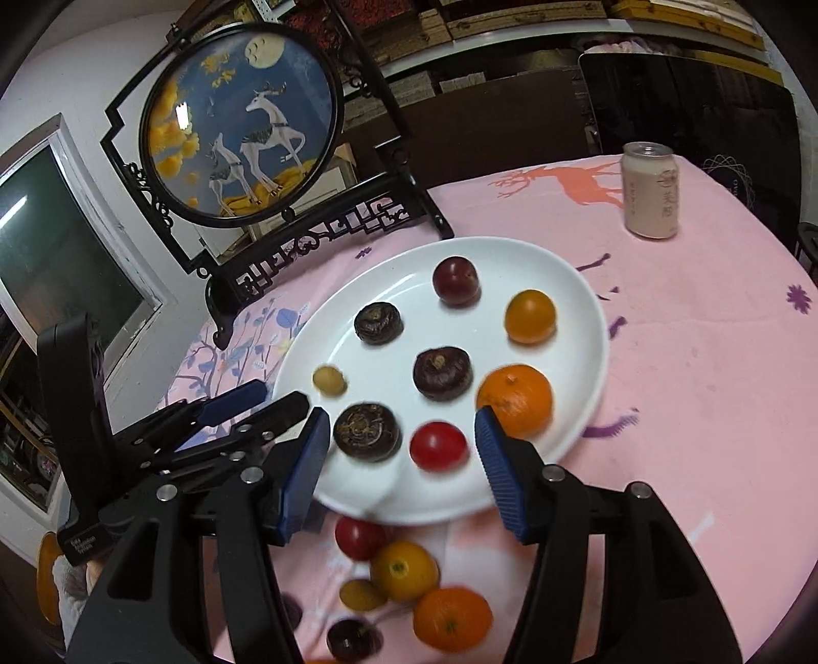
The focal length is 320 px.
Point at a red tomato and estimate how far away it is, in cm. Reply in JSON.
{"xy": [439, 445], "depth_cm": 16.2}
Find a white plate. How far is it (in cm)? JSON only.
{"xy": [588, 316], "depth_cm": 18.5}
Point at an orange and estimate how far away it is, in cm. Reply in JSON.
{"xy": [516, 399], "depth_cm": 15.5}
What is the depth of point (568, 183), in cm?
37.0
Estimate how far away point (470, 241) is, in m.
0.29
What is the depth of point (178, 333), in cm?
109.0
